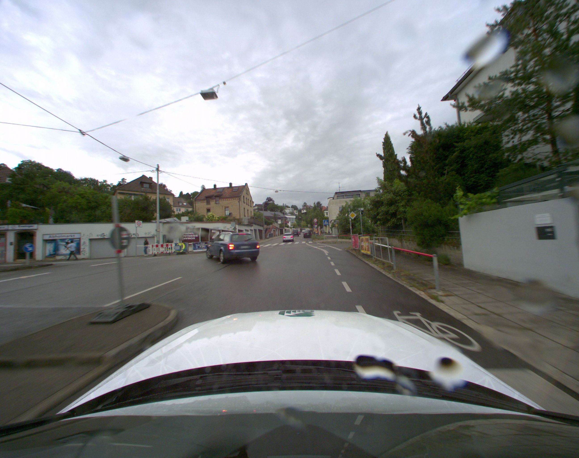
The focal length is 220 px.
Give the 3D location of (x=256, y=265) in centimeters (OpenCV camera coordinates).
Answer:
(-158, 160, 936)

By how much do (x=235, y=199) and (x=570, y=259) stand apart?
5252cm

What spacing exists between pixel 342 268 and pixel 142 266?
896cm

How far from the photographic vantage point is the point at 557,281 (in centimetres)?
425

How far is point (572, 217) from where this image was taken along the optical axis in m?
3.98

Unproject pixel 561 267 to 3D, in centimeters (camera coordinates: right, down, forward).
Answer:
(518, 75, 419)

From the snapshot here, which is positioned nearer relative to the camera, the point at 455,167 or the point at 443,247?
the point at 443,247

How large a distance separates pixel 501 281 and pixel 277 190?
81.2 ft

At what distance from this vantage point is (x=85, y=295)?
18.0ft

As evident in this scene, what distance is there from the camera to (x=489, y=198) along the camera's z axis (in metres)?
5.70

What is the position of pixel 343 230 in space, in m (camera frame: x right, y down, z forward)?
(7.88, 0.39, 34.05)

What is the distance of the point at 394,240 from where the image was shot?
12.4 metres

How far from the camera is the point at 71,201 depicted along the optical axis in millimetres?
25154

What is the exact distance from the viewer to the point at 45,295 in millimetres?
5609

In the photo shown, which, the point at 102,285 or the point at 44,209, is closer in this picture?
the point at 102,285

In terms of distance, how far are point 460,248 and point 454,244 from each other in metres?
0.31

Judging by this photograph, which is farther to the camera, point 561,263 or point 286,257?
point 286,257

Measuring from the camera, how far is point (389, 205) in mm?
12226

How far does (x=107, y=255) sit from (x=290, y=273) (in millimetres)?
23888

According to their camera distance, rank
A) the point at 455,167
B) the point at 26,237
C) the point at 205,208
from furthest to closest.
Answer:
the point at 205,208
the point at 26,237
the point at 455,167

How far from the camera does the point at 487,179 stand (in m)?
9.00

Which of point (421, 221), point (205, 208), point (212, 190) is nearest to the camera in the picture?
point (421, 221)

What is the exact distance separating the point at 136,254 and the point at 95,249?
3.58 metres
